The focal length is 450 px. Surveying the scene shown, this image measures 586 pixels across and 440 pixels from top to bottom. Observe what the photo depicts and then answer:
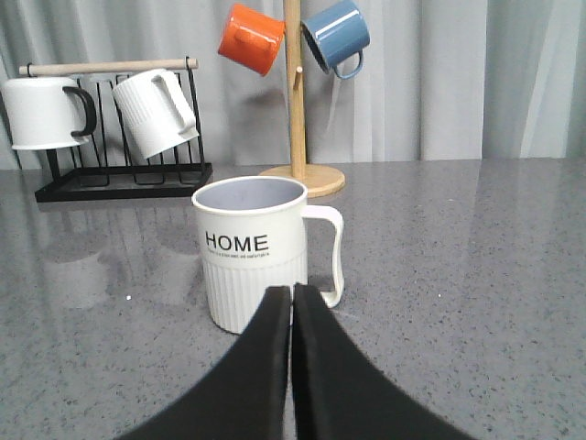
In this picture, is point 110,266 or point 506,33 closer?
point 110,266

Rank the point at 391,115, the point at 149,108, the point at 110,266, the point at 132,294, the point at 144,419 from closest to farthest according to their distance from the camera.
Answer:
the point at 144,419 < the point at 132,294 < the point at 110,266 < the point at 149,108 < the point at 391,115

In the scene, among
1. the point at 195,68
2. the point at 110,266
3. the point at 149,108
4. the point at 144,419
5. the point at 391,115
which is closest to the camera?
the point at 144,419

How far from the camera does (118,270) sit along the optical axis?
43.0 centimetres

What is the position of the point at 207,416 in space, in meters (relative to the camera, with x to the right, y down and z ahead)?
(-0.011, 0.028, 0.060)

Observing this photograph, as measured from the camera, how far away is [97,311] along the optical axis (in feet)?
1.198

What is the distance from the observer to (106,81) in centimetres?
64.3

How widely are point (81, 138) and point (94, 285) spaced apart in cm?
30.0

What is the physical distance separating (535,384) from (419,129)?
0.527 m

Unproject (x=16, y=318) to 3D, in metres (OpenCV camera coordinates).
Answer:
(-0.216, 0.086, 0.359)

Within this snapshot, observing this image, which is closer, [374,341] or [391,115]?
[374,341]

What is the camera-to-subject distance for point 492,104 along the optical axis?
0.708m

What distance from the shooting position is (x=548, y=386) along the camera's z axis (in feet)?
0.877

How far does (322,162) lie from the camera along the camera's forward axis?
0.763 meters

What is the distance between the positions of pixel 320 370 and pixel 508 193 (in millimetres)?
570

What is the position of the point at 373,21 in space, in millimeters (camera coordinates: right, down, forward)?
(122, -275, 665)

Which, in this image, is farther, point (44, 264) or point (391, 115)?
point (391, 115)

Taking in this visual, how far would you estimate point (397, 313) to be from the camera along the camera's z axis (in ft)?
1.129

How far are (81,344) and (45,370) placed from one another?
3.0 centimetres

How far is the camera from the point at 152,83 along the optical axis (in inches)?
22.74

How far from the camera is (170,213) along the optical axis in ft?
1.894

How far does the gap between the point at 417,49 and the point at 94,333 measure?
0.589 meters

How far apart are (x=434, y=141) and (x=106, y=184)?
51.5cm
